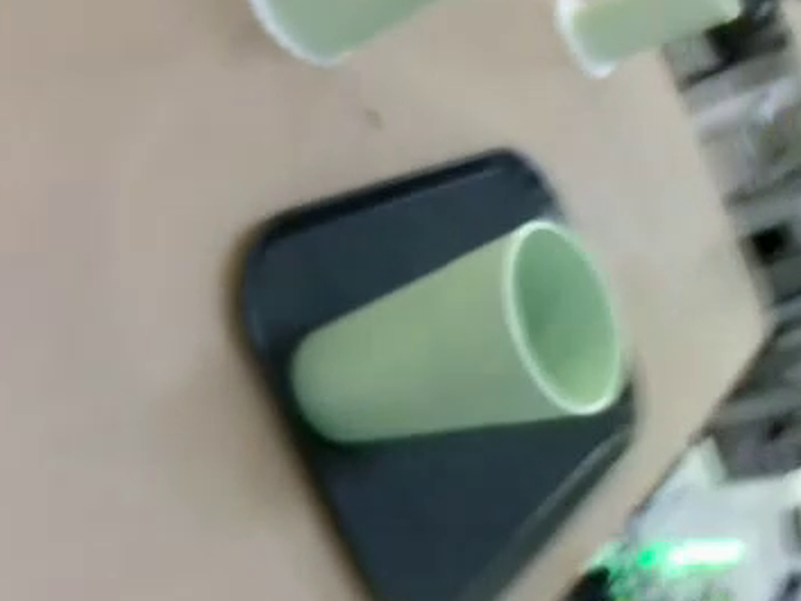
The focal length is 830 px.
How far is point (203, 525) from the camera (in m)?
0.383
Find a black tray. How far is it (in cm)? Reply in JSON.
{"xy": [443, 515], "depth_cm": 49.4}
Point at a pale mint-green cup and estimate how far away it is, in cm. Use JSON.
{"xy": [504, 336], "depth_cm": 32.3}
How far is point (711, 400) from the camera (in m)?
0.797
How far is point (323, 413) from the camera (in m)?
0.427
